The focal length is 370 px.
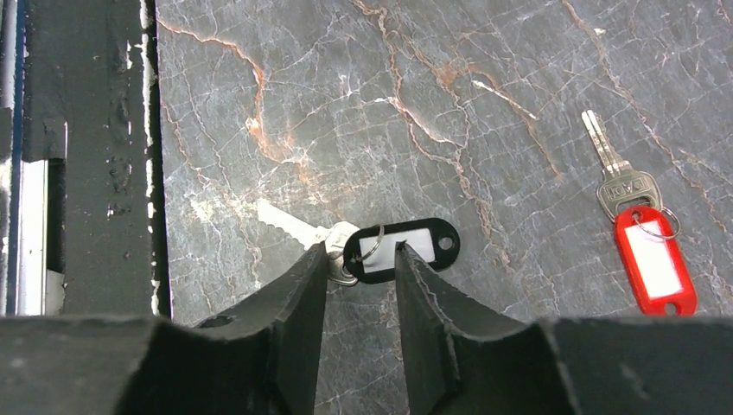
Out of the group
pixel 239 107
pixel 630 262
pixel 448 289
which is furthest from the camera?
pixel 239 107

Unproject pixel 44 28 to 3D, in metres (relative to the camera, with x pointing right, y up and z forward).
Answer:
(-0.158, 0.089, 0.183)

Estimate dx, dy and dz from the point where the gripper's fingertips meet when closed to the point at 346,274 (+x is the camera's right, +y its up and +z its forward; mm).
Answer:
(-6, -11, 6)

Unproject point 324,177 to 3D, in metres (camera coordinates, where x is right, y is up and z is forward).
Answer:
(-0.018, 0.014, 0.165)

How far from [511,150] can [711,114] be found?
93mm

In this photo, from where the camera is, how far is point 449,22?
180 millimetres

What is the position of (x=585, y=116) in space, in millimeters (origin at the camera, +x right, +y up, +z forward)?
(99, 42, 167)

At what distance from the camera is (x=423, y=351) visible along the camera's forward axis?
7.2 cm

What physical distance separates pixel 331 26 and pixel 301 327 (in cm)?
15.2

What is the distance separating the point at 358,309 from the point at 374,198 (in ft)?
0.154

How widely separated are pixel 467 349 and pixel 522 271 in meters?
0.125

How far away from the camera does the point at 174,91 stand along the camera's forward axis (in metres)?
0.176

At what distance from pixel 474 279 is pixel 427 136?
0.216ft

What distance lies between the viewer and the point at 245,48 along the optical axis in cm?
18.0

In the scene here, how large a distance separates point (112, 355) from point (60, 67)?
21.1 centimetres

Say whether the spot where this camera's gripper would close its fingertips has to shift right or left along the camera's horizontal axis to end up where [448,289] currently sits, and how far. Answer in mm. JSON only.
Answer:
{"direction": "right", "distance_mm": 23}

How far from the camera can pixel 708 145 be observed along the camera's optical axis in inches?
6.46

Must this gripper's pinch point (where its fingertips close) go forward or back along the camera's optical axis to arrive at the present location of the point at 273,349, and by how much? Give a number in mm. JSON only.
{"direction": "back", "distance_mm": 92}

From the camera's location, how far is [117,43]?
0.596 feet

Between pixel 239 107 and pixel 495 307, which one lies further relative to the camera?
pixel 239 107

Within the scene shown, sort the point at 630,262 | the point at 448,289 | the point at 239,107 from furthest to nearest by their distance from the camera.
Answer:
1. the point at 239,107
2. the point at 630,262
3. the point at 448,289

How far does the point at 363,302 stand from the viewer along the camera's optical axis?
0.504 feet

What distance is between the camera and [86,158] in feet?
0.556

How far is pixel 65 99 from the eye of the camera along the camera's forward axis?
0.176m

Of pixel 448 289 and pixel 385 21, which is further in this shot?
pixel 385 21

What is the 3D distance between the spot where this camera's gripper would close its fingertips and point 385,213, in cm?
2.2

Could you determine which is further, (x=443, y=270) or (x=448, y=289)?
(x=443, y=270)
